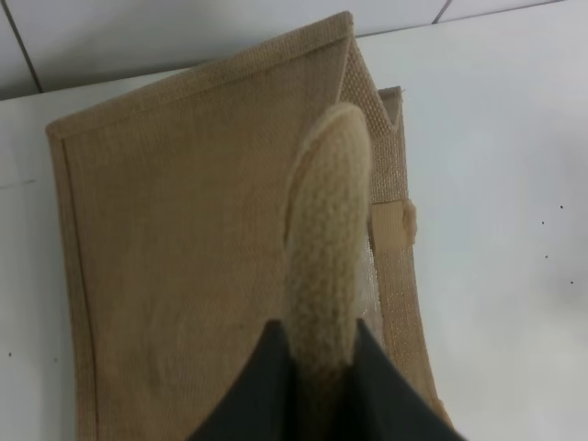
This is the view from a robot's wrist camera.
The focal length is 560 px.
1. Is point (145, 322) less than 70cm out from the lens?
yes
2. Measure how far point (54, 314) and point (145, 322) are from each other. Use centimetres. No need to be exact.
approximately 9cm
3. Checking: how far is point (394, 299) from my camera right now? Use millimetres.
approximately 503mm
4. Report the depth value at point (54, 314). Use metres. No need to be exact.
approximately 0.46m
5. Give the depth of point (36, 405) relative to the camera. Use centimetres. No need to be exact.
approximately 44cm
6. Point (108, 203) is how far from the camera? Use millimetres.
approximately 450mm
